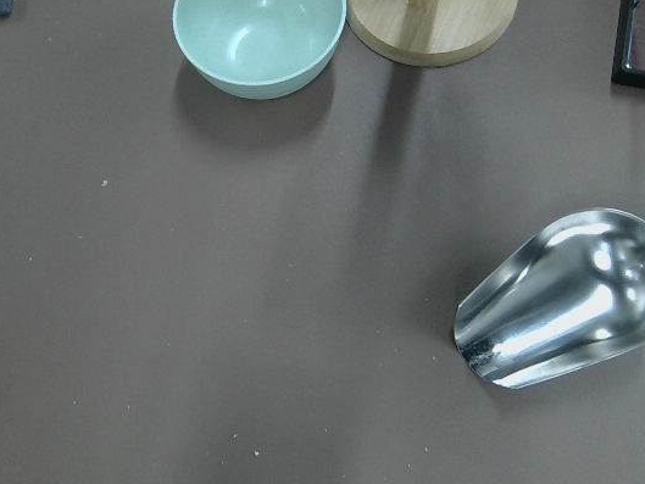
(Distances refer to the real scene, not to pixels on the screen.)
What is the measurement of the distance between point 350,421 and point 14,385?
253mm

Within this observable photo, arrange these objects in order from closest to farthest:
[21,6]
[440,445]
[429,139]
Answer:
[440,445], [429,139], [21,6]

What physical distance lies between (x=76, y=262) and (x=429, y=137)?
301 mm

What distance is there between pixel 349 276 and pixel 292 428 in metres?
0.119

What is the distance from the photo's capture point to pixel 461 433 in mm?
393

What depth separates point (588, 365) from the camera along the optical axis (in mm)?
383

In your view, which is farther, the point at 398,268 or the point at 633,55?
the point at 633,55

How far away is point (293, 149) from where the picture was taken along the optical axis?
0.465m

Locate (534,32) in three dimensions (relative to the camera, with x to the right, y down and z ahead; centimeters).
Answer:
(18.0, -17.8, 49.3)

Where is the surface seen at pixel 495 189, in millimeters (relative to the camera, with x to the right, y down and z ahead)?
(135, -41, 449)

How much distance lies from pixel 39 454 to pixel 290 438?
0.600ft

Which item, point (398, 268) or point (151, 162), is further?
point (151, 162)

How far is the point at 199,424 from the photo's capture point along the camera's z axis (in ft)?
1.310

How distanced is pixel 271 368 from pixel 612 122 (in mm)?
333

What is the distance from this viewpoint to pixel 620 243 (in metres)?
0.394

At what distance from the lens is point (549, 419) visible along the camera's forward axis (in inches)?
15.53

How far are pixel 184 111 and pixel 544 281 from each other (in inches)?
12.41

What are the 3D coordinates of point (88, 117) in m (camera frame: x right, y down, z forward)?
(-0.202, -0.107, 0.481)

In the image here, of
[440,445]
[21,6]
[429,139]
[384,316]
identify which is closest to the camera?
[440,445]

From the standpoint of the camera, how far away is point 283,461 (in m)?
0.390

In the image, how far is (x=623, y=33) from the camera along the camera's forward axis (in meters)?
0.478

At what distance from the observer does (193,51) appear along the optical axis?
1.494 feet
